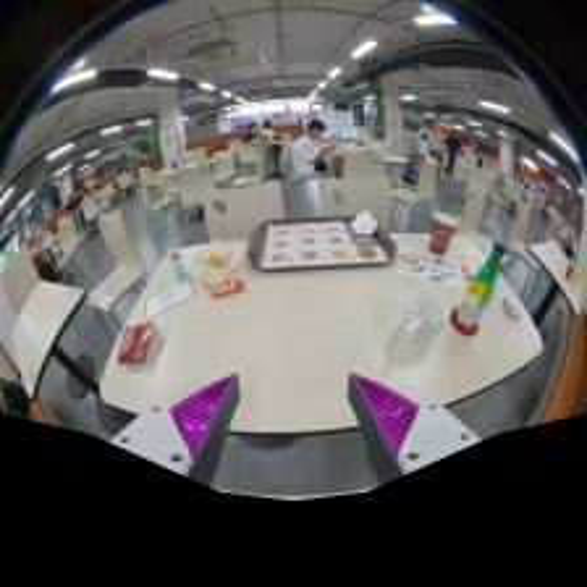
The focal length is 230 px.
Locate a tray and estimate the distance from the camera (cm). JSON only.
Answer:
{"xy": [321, 245], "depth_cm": 67.6}

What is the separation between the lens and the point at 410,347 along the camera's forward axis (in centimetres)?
40.1

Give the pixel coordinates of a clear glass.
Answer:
(415, 318)

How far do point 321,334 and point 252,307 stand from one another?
16.5 cm

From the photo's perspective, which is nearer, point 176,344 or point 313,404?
point 313,404

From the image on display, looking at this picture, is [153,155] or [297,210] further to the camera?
[153,155]

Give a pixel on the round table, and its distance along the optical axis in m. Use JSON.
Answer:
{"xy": [289, 355], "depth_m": 0.411}

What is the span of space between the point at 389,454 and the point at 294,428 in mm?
288

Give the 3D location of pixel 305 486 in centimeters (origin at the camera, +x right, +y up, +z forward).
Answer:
(4.5, -84.1, 71.5)

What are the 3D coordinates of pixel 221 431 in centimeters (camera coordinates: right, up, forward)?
(-3.6, -6.9, 9.4)

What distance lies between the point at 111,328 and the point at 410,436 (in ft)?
6.960

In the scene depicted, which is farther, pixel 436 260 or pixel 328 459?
pixel 328 459

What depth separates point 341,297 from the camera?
516 mm

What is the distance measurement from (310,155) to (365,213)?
197.3 centimetres

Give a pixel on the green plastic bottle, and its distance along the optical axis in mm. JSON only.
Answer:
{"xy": [486, 279], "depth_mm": 317}

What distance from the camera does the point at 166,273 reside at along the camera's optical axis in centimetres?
62.8

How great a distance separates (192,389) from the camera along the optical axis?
1.180 ft

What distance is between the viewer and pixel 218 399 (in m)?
0.113

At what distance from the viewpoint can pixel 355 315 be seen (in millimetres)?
473

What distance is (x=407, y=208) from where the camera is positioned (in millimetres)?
2851

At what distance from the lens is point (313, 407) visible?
0.334m
